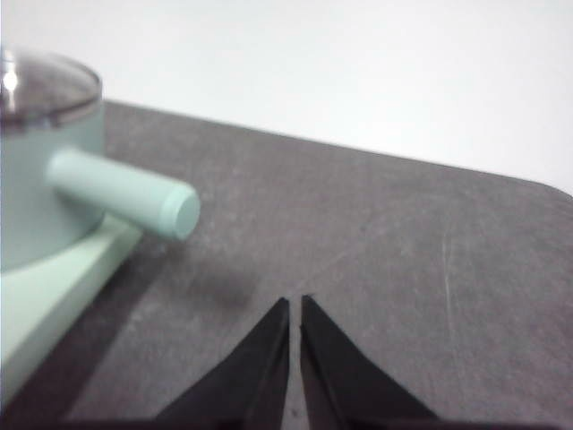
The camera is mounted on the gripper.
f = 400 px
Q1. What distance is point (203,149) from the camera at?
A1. The depth is 23.7 inches.

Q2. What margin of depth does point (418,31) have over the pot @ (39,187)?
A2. About 16.0 inches further away.

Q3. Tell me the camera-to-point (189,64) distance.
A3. About 27.3 inches.

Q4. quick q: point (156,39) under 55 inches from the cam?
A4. yep

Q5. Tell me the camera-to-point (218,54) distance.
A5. It's 26.7 inches away.

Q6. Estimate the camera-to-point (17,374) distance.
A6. Close to 7.8 inches.

